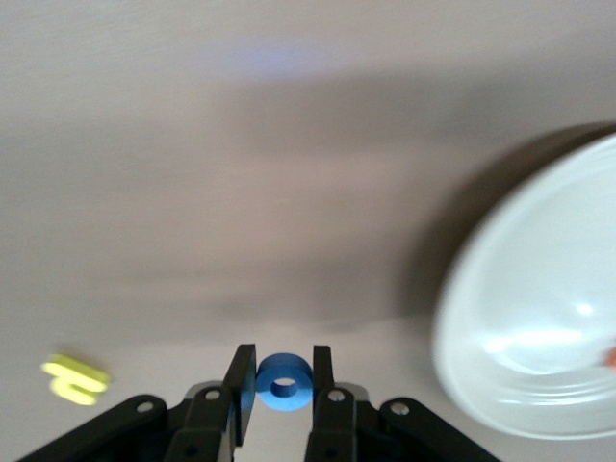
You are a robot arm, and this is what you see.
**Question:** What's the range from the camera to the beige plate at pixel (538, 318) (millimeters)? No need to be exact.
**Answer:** I'd estimate 216 mm.

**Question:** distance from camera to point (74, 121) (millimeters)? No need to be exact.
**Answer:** About 162 mm.

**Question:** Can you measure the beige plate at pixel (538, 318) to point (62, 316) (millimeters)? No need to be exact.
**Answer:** I'd say 273 mm.

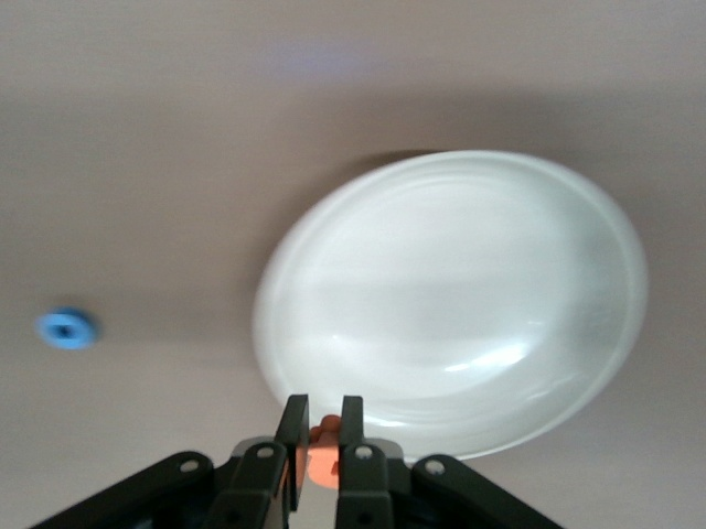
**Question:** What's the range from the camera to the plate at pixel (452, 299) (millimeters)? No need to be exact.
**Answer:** I'd estimate 241 mm.

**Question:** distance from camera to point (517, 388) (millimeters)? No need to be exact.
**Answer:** About 268 mm.

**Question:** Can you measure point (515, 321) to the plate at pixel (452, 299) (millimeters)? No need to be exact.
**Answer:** I'd say 42 mm.

